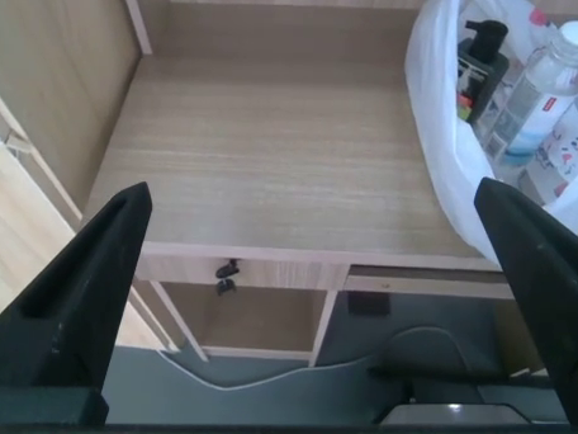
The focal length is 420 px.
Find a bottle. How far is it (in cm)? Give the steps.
Location: (482, 64)
Endpoints: (481, 113), (484, 22)
Apparent size = sqrt((484 - 481)^2 + (113 - 22)^2) = 91 px
Actual size: about 11.1 cm
Distance from the camera = focal length * actual size / apparent size = 420 * 11.1 / 91 = 51.2 cm
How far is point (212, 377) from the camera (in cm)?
102.9
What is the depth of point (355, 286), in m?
0.566
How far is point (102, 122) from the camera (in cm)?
54.5
